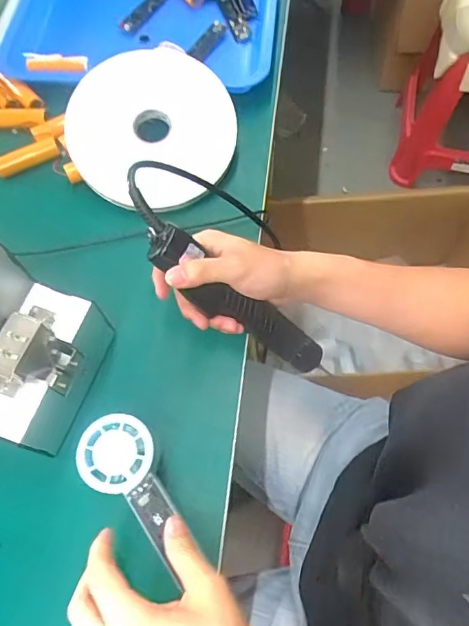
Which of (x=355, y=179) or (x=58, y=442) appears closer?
(x=58, y=442)

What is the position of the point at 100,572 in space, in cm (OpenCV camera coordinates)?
(-8.8, 17.0, 33.1)

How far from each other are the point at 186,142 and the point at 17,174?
0.199 m

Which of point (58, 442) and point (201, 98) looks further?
point (201, 98)

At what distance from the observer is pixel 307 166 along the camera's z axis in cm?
150.2

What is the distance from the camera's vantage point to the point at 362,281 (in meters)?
0.449

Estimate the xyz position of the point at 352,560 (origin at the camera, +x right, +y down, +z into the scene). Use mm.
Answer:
(112, 234, 473)

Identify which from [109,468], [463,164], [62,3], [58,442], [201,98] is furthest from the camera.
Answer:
[463,164]

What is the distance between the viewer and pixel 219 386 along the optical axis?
47.6cm

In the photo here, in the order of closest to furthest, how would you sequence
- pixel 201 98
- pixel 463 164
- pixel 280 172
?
pixel 201 98, pixel 463 164, pixel 280 172

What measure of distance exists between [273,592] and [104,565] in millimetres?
335

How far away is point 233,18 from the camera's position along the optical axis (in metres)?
0.638

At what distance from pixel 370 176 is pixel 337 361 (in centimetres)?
65.9

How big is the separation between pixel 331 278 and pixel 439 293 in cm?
10.1

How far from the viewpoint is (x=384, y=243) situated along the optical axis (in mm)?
1110

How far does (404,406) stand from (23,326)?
0.325 m

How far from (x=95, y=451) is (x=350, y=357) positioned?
2.808 ft

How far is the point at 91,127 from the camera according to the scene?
52.8cm

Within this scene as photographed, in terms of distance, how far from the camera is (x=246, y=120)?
553 mm

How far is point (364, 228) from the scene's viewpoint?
1.064 meters

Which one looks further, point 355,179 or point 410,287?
point 355,179

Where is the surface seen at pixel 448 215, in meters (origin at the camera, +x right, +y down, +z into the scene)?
(0.449, -0.205, 1.029)

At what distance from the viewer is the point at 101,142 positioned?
1.738 ft
